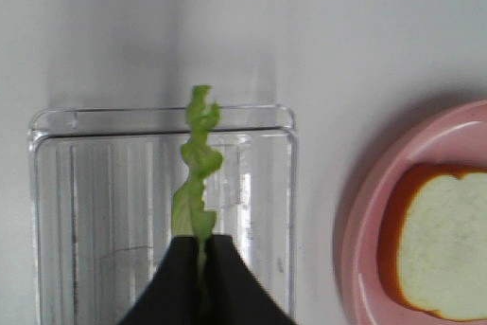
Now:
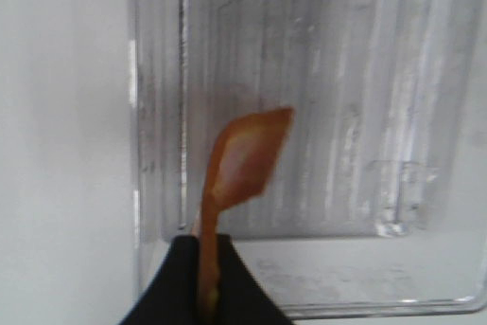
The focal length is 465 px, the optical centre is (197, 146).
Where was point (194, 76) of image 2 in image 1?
[84, 304]
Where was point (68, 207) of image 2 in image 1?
out of view
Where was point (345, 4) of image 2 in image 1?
hidden
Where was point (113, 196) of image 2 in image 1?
out of view
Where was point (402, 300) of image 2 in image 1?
out of view
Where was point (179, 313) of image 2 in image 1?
on the gripper
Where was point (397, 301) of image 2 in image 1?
out of view
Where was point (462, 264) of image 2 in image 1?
out of view
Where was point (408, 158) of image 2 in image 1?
out of view
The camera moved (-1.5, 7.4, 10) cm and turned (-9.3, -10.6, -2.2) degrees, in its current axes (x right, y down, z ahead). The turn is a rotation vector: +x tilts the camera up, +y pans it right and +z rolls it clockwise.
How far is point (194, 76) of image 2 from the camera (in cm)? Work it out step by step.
In image 1: (84, 304)
Lens distortion: small
With the camera's turn undone = (84, 304) rotated by (9.3, 10.6, 2.2) degrees = (171, 218)
Shift in y = 218 - 76 = 142 px
Pixels from centre = 218 - 146 = 72 px
Depth = (focal length × move down - pixels from centre × move ahead) / shift = (465 × 7.4 - 72 × 10) / 142 = (3441 - 720) / 142 = 2721 / 142 = 19.2 cm
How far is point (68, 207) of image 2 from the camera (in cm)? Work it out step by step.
In image 1: out of view, so can't triangulate
Estimated depth ≈ 20.5 cm
